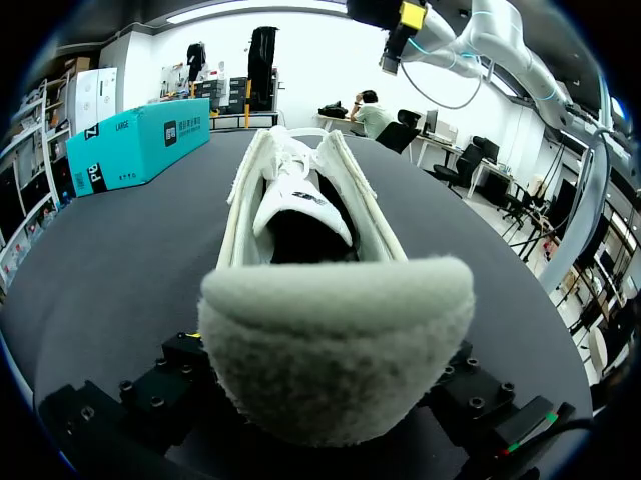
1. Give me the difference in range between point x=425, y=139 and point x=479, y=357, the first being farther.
7.7 feet
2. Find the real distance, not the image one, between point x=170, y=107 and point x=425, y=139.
10.2 feet
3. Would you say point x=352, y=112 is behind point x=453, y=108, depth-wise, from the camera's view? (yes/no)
No
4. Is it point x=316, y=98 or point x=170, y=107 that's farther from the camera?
Point x=316, y=98
